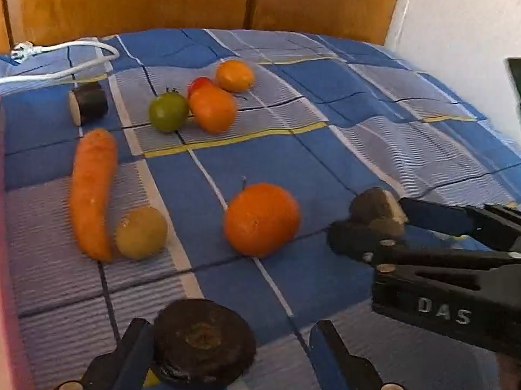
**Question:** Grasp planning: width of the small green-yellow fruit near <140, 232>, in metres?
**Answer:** ~0.03 metres

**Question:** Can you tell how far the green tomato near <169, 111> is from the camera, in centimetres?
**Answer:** ~24 centimetres

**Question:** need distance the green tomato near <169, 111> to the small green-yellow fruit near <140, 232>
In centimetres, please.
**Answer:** ~12 centimetres

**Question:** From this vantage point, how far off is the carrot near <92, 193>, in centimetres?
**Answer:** ~17 centimetres

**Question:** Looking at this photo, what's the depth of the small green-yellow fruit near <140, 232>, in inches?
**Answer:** ~6 inches

